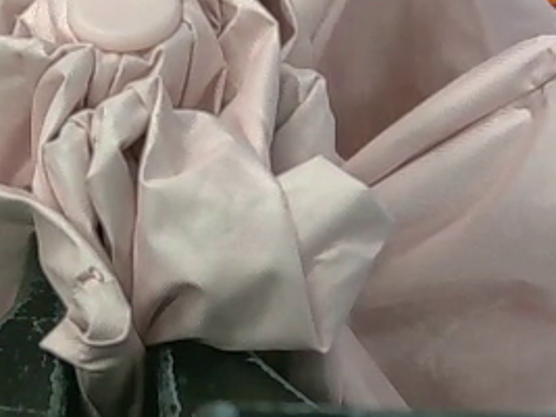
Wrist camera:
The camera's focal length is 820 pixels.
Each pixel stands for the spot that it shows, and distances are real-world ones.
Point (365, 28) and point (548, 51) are 0.032 m apart.
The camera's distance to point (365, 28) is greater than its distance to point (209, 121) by 0.061 m.
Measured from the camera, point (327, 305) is 0.091 m away.
